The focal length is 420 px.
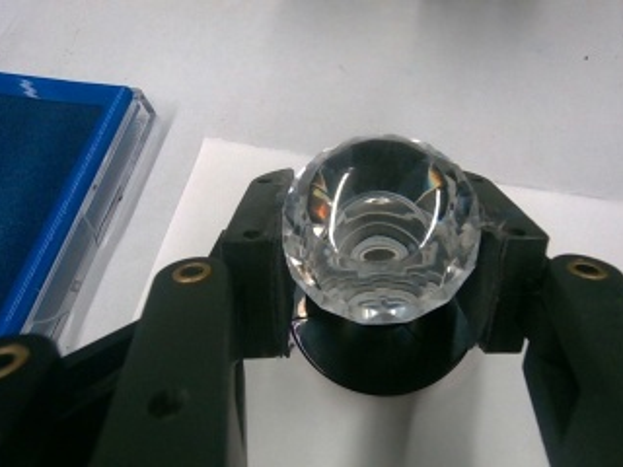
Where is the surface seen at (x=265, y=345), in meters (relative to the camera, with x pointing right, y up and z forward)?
(-0.009, -0.023, 0.089)

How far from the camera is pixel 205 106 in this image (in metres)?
0.17

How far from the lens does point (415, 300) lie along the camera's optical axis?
0.09m

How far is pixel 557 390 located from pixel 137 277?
123 mm

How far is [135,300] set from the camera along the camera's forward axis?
138 millimetres

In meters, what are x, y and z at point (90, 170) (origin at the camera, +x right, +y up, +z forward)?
(-0.072, 0.021, 0.143)

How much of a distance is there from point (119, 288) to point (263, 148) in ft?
0.22

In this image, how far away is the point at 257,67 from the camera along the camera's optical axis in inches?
6.72

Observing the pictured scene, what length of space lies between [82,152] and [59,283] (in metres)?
0.04

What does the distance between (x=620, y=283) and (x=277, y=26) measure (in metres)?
0.16

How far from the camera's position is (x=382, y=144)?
10.1cm

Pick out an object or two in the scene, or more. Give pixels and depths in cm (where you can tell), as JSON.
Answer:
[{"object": "clear faceted knob", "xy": [380, 228]}, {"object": "small white paper sheet", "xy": [563, 224], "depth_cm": 12.9}]

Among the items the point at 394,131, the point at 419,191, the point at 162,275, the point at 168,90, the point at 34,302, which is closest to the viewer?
the point at 162,275

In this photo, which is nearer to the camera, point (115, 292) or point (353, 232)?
point (353, 232)

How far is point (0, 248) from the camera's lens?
0.14m

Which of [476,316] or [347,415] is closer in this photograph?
[476,316]

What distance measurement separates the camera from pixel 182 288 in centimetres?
7.5

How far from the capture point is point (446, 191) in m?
0.10
